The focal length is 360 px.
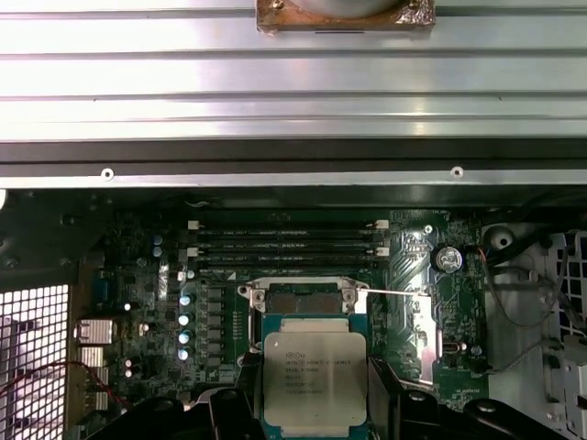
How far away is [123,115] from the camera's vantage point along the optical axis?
32.0 cm

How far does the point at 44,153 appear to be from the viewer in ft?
0.47

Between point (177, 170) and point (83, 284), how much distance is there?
0.18m

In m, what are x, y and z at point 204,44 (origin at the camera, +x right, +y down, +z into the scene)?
(-0.080, -0.162, 0.324)

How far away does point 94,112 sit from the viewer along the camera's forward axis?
320 mm

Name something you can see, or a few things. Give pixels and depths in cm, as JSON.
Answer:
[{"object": "cpu", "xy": [314, 376], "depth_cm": 14.8}]

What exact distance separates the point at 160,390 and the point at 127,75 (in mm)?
270

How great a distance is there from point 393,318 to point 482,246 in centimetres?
9.2

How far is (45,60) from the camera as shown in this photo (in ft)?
1.06

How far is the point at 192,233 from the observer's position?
0.910 feet

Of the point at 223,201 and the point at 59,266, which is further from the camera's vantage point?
the point at 223,201

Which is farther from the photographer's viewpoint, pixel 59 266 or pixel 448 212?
pixel 448 212

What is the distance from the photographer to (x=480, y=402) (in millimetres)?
103

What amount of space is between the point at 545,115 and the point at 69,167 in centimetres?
36.4

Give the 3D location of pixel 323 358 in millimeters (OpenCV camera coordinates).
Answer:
(12, 55, 148)

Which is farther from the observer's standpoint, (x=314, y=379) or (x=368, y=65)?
(x=368, y=65)

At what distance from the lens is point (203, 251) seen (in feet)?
0.93

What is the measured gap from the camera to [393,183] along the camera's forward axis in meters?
0.14
